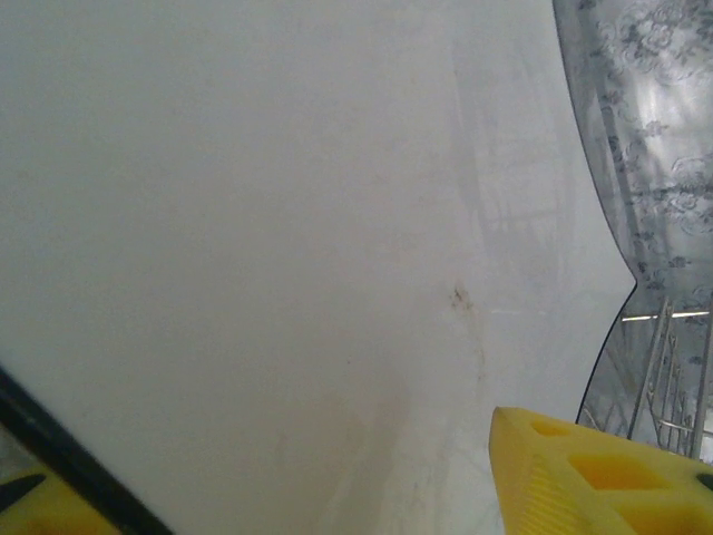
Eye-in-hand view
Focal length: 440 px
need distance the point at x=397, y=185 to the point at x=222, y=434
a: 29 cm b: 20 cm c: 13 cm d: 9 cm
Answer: d: 9 cm
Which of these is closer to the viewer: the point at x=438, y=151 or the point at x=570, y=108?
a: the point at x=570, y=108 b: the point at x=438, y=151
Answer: b: the point at x=438, y=151
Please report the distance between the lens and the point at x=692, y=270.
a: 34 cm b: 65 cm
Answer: a: 34 cm
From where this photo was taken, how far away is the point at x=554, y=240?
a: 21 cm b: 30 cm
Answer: a: 21 cm
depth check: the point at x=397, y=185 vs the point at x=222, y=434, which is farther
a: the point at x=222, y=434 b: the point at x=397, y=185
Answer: b: the point at x=397, y=185
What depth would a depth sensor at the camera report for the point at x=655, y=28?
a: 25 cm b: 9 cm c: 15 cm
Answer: a: 25 cm
